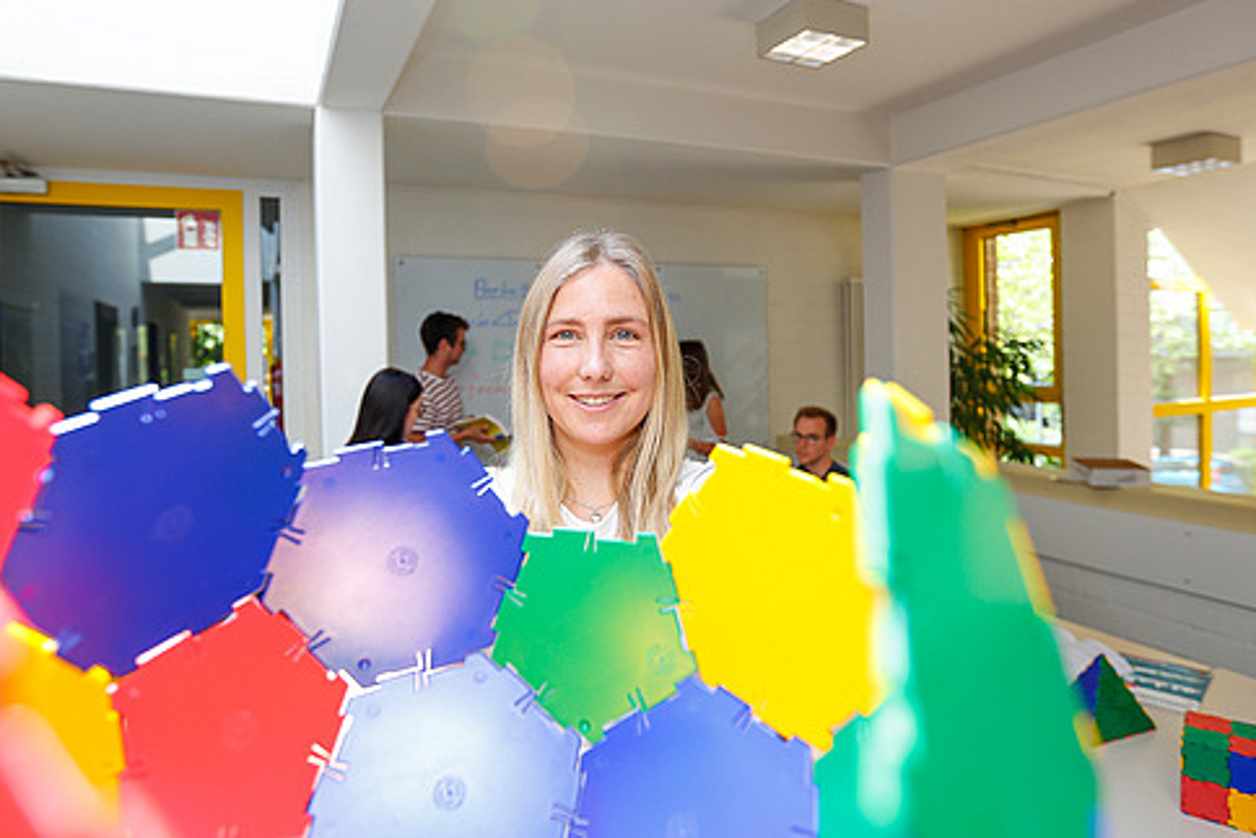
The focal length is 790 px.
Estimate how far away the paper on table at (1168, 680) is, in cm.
200.6
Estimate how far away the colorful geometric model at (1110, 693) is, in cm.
164.9
